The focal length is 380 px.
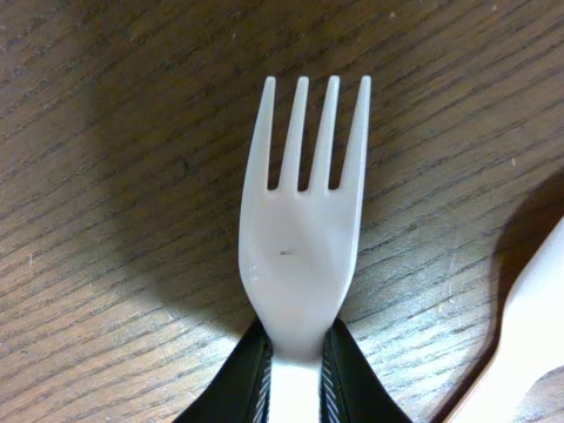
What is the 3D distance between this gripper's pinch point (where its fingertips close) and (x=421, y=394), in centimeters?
4.0

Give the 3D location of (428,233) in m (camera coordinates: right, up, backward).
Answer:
(0.033, -0.005, -0.085)

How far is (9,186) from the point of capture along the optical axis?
0.09 meters

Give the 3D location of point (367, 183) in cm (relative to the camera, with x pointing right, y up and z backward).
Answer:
(1.8, 0.6, -8.1)

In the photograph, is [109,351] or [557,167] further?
[109,351]

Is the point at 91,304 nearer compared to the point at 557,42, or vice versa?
the point at 557,42

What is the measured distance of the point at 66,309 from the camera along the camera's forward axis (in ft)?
0.32

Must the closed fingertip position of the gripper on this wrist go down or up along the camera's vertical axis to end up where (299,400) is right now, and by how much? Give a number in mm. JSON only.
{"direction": "down", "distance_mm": 17}

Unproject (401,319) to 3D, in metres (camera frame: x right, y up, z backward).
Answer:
(0.030, -0.027, -0.094)

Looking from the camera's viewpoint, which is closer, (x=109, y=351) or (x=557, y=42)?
(x=557, y=42)

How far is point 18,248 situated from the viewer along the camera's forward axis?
3.58 inches

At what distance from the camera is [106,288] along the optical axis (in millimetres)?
94

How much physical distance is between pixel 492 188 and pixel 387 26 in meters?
0.04

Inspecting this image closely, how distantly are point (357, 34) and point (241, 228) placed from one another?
0.150 feet

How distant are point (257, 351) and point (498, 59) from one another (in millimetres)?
74

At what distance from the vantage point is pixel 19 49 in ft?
0.24

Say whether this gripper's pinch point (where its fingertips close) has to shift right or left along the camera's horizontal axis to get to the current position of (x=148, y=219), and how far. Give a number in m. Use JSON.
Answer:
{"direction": "left", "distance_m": 0.033}

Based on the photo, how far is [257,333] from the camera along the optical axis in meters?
0.09

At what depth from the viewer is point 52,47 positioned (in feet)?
0.24

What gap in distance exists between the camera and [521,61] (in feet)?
0.23

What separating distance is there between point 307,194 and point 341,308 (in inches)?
1.24

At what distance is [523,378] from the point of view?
0.10 meters

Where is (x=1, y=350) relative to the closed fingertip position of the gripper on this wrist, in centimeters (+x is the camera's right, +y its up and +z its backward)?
(-7.8, -0.3, -0.8)

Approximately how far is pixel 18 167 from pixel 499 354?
122mm

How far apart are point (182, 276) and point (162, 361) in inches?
1.09
